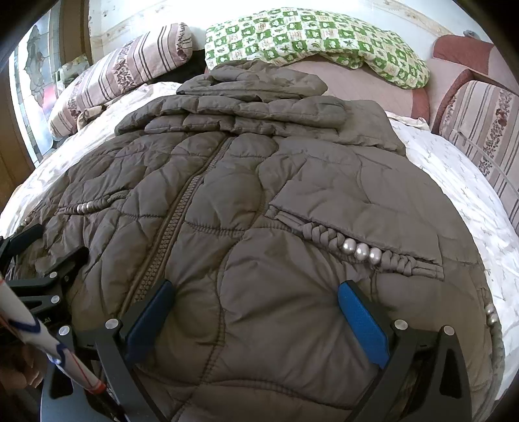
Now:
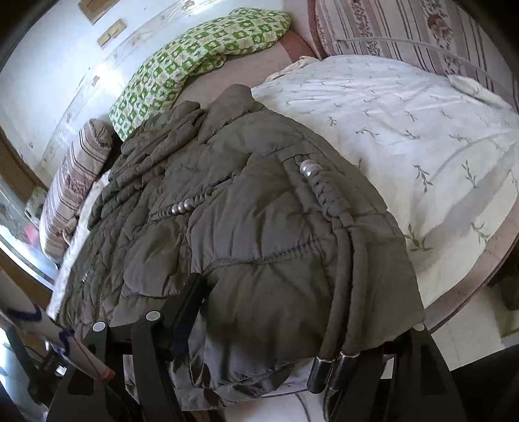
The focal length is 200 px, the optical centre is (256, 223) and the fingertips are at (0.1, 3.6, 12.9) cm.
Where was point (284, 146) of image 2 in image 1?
[473, 263]
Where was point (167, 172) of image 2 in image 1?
[291, 146]
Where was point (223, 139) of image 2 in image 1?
[401, 180]
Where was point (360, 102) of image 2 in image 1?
[479, 226]
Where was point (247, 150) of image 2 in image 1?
[439, 231]
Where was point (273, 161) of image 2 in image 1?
[470, 279]
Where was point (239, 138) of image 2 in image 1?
[421, 198]
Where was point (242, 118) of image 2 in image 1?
[403, 161]
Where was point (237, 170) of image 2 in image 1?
[440, 259]
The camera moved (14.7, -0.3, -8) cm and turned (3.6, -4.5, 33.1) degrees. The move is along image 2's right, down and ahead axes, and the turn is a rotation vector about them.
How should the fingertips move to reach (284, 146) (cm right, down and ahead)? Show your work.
Match in image 1: (473, 263)
Lens distortion: too large to triangulate
Estimated depth ~ 15.3 cm
Right of the camera ~ 2.3 cm
Down from the camera ~ -6.3 cm
From the fingertips = (right, down, depth) - fingertips = (2.3, -6.3, 15.3) - (0.1, 3.6, 12.9) = (2.2, -9.9, 2.4) cm
Would the fingertips close on that exact spot? no
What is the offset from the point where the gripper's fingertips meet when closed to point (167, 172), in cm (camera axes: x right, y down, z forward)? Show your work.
Match in image 1: (291, 146)
Lens distortion: too large to triangulate
Estimated depth ~ 29.3 cm
Right of the camera ~ -14.3 cm
Down from the camera ~ -8.3 cm
From the fingertips = (right, down, depth) - fingertips = (-14.3, -8.3, 29.3) - (0.1, 3.6, 12.9) = (-14.4, -11.9, 16.4) cm
Would the fingertips close on that exact spot? no
